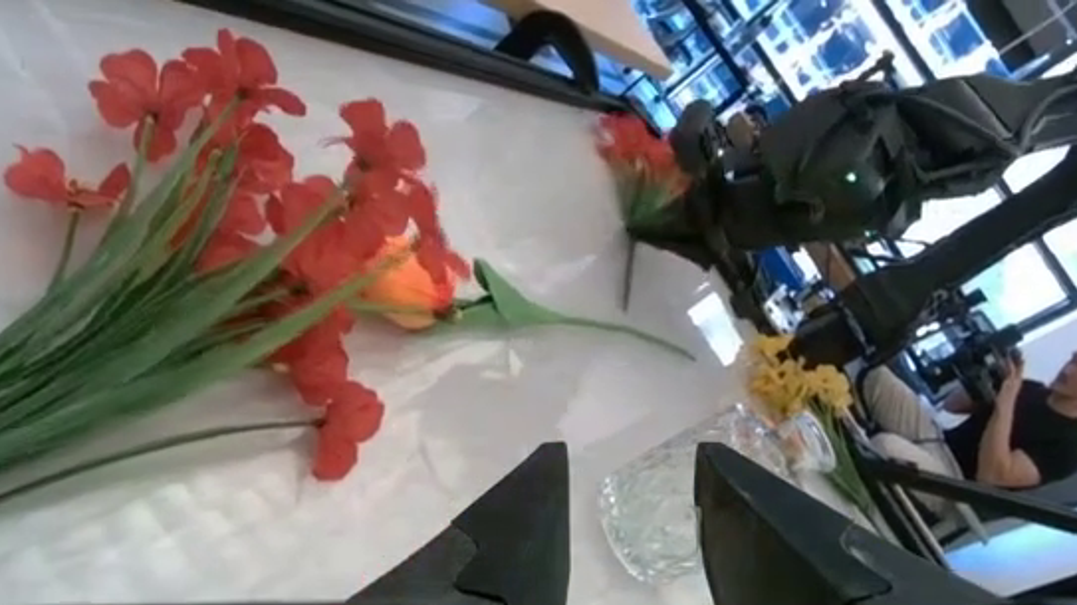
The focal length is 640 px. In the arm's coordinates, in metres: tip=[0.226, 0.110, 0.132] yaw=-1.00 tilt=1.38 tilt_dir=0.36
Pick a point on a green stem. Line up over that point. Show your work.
Green stem: pixel (217, 433)
Where the gripper would land: below the picture
Gap right in the picture ≈ -0.040 m
Gap up in the picture ≈ 0.076 m
Picture right, in the arm's axes = (cos(yaw), sin(yaw)) = (cos(-1.00), sin(-1.00)) = (0.540, -0.841)
Picture up, in the arm's axes = (-sin(yaw), cos(yaw)) = (0.841, 0.540)
Move = gap right × picture right + gap up × picture up = -0.040 × (0.540, -0.841) + 0.076 × (0.841, 0.540) = (0.042, 0.075) m
Goal = tip + move = (0.226, 0.110) + (0.042, 0.075) = (0.268, 0.185) m
Length of the move = √(0.042² + 0.075²) = 0.086 m
Already lined up (within 0.02 m)? 0.086 ≥ 0.02, so no
